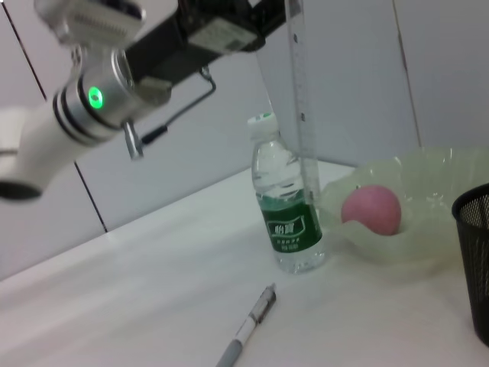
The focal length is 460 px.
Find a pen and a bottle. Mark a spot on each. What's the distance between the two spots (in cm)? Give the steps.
Pen: at (267, 300), depth ≈ 48.1 cm
Bottle: at (291, 219), depth ≈ 49.9 cm
Difference in the image plane ≈ 8.6 cm
Depth difference = 49.9 - 48.1 = 1.8 cm
Total distance = sqrt(difference in the image plane^2 + depth difference^2) = sqrt(8.6^2 + 1.8^2) = 8.8 cm
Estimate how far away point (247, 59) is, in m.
0.941
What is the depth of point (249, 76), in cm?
95.1
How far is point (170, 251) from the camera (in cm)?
69.4
